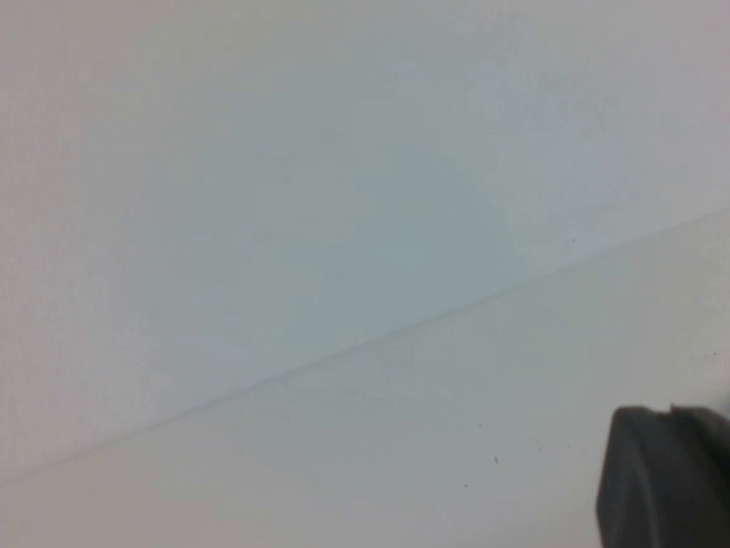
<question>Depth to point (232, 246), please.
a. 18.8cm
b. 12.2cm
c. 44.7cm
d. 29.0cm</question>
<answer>c. 44.7cm</answer>
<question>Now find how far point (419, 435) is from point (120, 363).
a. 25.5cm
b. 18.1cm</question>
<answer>b. 18.1cm</answer>
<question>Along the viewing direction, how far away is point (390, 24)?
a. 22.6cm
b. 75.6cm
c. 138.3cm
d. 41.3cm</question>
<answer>d. 41.3cm</answer>
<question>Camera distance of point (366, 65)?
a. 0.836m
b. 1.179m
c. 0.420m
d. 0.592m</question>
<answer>c. 0.420m</answer>
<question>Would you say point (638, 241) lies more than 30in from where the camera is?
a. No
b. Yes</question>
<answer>a. No</answer>
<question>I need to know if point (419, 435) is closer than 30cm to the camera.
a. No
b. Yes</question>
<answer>a. No</answer>
